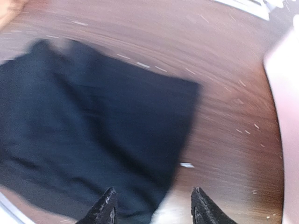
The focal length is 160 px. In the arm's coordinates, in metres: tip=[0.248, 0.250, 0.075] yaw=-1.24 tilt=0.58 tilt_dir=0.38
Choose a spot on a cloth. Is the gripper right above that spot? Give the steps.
Cloth: at (94, 126)
Spot straight below the gripper: (156, 173)
Gap right in the image ≈ -0.067 m
Gap up in the image ≈ 0.051 m
Image right, in the arm's axes = (cos(yaw), sin(yaw)) = (cos(-1.24), sin(-1.24)) = (0.325, -0.946)
Image up, in the arm's axes = (-sin(yaw), cos(yaw)) = (0.946, 0.325)
Move = gap right × image right + gap up × image up = -0.067 × (0.325, -0.946) + 0.051 × (0.946, 0.325) = (0.026, 0.080) m
Target = tip + move = (0.248, 0.250) + (0.026, 0.080) = (0.274, 0.330) m
Distance to move = √(0.026² + 0.080²) = 0.084 m
Lined up (within 0.02 m)? 0.084 ≥ 0.02, so no
